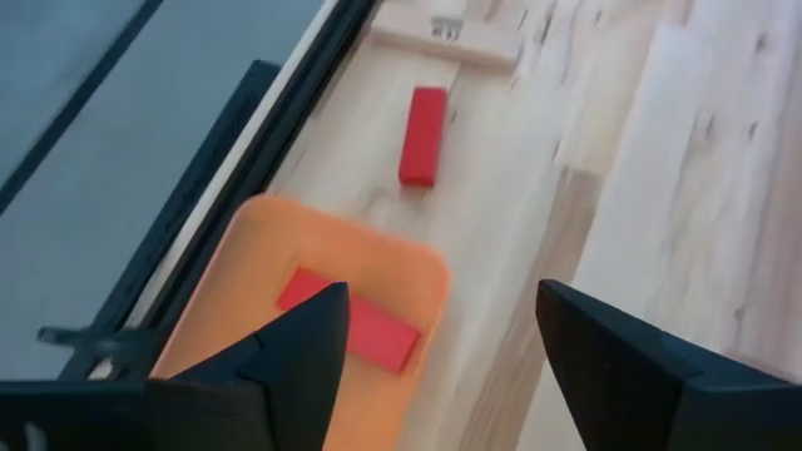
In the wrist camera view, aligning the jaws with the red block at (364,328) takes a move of 3.6 centimeters left and 8.8 centimeters down.
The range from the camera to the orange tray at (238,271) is 24.4 centimeters.
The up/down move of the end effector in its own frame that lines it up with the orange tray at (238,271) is 5.1 centimeters down.
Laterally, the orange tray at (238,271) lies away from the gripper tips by 11.1 centimeters left.
